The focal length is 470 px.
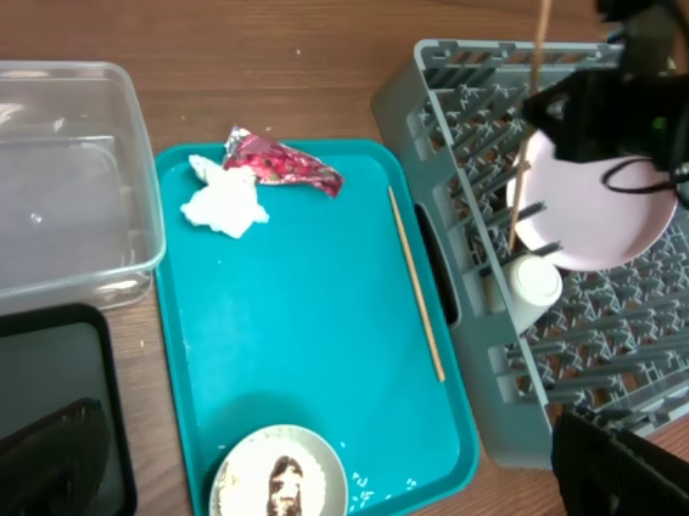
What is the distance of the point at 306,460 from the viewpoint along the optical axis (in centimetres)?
43.3

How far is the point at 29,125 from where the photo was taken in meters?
0.421

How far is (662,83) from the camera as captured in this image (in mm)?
319

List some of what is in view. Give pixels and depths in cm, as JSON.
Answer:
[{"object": "pale pink plate", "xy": [597, 215], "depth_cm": 54.9}]

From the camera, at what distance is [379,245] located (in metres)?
0.555

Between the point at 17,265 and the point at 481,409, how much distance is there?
494 millimetres

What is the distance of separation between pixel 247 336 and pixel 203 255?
94 millimetres

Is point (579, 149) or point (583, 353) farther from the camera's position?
point (583, 353)

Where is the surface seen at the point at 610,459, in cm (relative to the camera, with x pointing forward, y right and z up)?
(7.8, 4.4, -3.3)

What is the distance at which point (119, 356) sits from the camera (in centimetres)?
41.8

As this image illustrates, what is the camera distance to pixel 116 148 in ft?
1.524

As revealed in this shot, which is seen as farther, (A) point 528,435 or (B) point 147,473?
(A) point 528,435

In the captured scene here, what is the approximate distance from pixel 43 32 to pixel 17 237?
0.231 m

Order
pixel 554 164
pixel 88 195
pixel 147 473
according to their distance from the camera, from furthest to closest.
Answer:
pixel 554 164 → pixel 88 195 → pixel 147 473

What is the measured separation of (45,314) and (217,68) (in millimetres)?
333

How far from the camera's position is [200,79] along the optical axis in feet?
1.750

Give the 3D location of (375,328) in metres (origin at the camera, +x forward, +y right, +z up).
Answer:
(0.522, 0.034, -0.079)

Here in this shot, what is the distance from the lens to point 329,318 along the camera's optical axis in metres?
0.504
